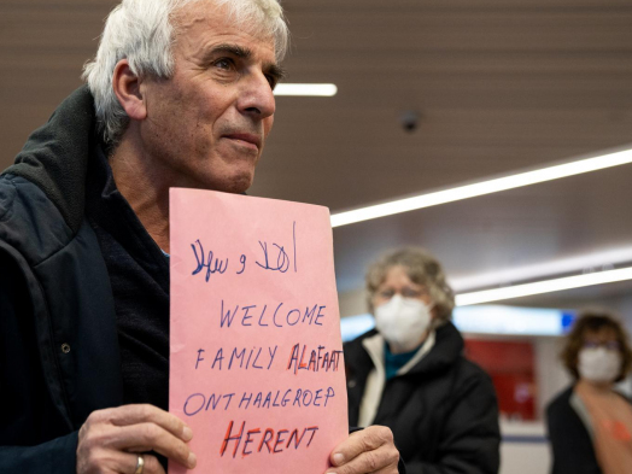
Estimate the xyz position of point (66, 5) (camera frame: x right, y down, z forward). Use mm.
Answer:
(-1576, -1467, 4876)

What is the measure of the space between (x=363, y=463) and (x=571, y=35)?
16.0ft

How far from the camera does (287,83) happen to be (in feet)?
19.6

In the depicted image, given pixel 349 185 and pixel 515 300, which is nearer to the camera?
pixel 349 185

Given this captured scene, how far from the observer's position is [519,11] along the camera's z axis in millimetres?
5008

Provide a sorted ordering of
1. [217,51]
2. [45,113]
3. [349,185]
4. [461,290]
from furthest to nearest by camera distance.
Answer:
[461,290], [349,185], [45,113], [217,51]

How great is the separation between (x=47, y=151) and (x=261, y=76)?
33 cm

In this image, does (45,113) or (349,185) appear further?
(349,185)

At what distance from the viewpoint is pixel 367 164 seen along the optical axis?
7948 millimetres

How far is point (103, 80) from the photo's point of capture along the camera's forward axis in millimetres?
1261

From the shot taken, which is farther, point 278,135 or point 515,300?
point 515,300

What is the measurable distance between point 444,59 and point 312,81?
979 millimetres

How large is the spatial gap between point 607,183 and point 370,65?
3962mm

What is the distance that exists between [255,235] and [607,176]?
26.0 ft

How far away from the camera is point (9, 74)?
5767mm

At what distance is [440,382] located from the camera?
249 centimetres

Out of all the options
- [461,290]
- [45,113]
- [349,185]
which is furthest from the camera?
[461,290]

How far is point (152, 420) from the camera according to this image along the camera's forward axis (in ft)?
2.64

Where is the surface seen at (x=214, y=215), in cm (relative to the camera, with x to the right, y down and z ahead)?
(-12, -3, 94)

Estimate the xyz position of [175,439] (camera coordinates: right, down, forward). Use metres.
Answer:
(-0.15, 0.21, 0.81)

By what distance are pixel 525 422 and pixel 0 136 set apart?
1099cm

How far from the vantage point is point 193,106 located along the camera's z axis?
1135 millimetres

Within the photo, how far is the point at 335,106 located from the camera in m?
6.44
